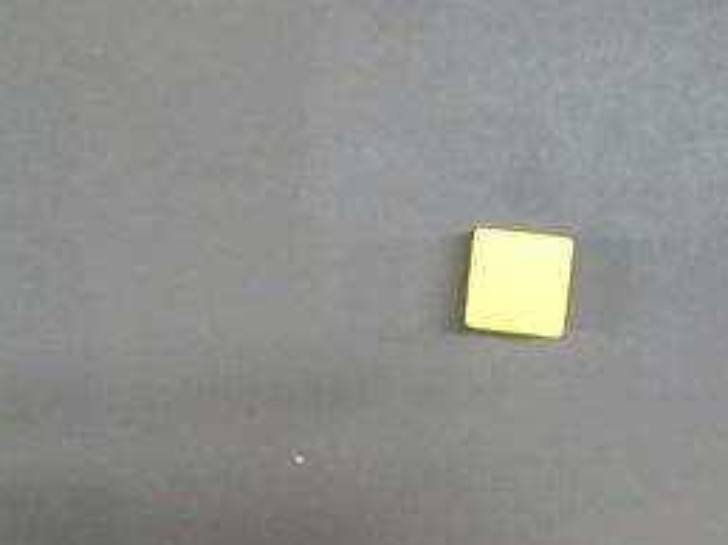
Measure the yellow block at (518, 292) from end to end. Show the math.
Actual size ≈ 5.0 cm
Endpoints: (514, 334), (524, 233)
Size in pixels = √((524 − 514)² + (334 − 233)²) = 101 px
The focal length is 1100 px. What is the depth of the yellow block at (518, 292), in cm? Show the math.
Distance = focal length × actual size ÷ size in pixels = 1100 × 5.0 ÷ 101 = 54.5 cm
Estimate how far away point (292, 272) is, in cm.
58.1
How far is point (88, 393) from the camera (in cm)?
59.1
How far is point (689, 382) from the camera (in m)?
0.59
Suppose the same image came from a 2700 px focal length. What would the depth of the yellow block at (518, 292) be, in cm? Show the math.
Distance = focal length × actual size ÷ size in pixels = 2700 × 5.0 ÷ 101 = 133.7 cm
